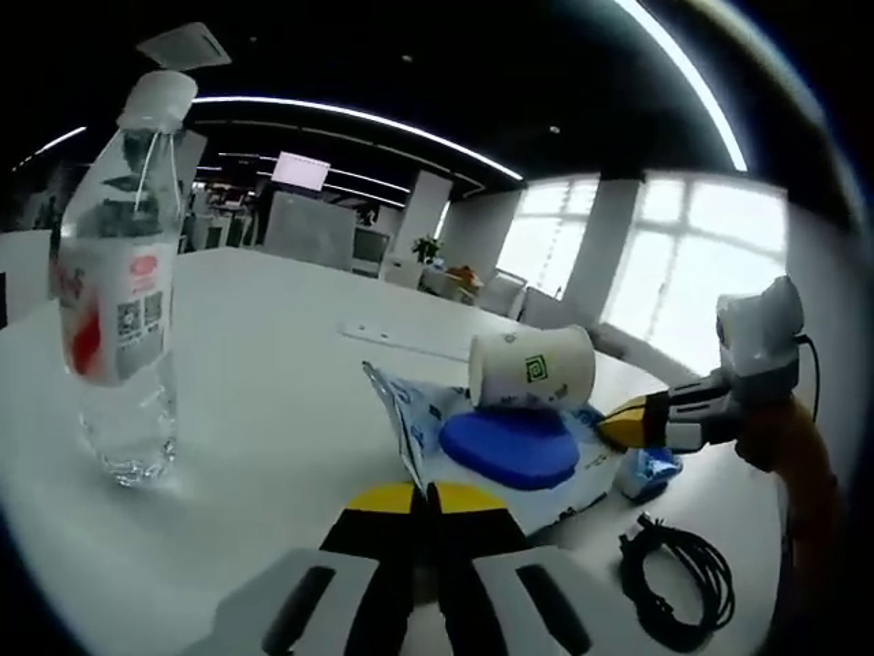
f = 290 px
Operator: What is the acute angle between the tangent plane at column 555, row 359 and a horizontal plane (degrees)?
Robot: 57
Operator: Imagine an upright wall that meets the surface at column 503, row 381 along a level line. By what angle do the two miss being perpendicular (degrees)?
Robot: 77
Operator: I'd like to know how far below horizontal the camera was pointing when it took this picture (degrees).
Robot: 14
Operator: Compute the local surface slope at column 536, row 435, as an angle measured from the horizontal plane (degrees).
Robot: 6
